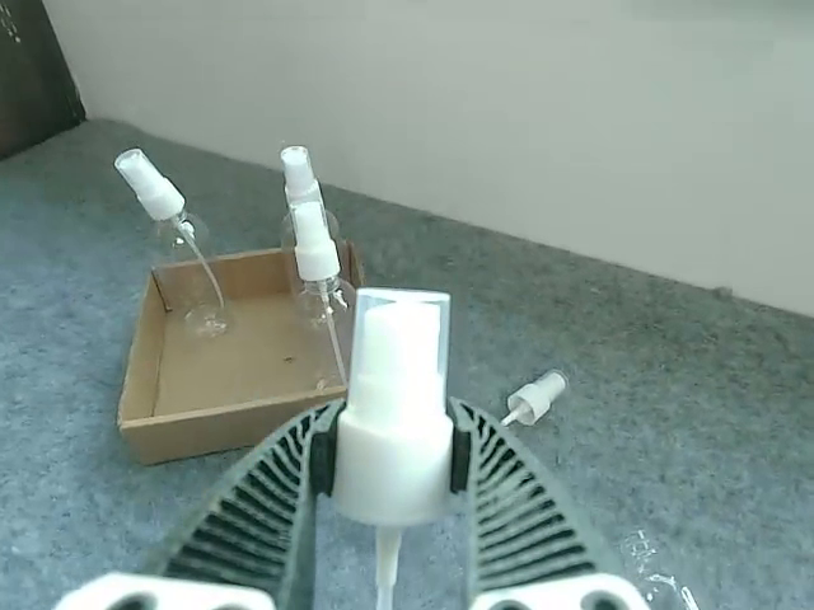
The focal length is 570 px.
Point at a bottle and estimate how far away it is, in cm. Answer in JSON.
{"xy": [191, 289], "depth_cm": 42.6}
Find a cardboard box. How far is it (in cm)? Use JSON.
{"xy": [199, 397], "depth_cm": 38.9}
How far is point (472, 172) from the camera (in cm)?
50.9
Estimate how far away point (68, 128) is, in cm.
70.4
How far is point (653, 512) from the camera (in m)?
0.33
